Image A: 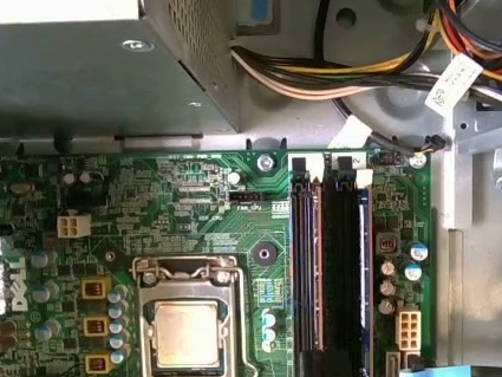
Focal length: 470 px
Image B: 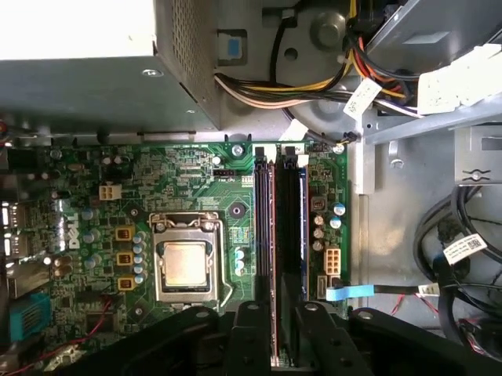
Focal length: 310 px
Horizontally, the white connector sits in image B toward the left.
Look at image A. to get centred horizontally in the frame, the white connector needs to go right.
